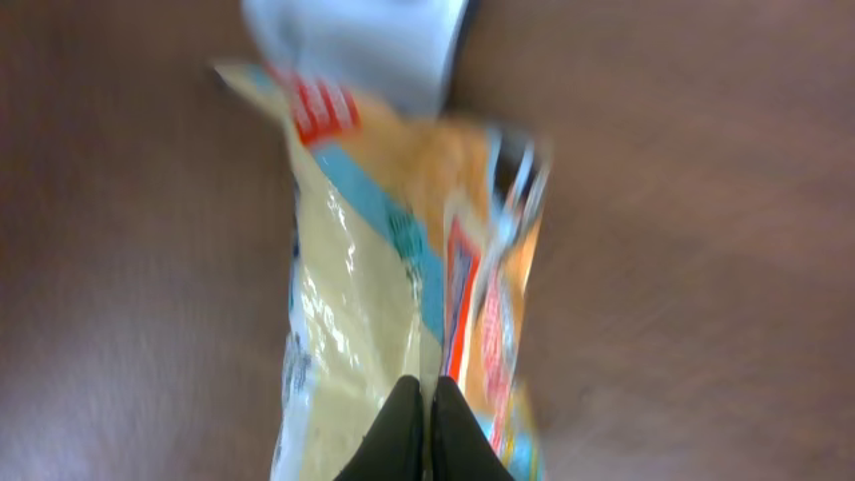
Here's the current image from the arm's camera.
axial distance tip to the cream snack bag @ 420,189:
0.11 metres
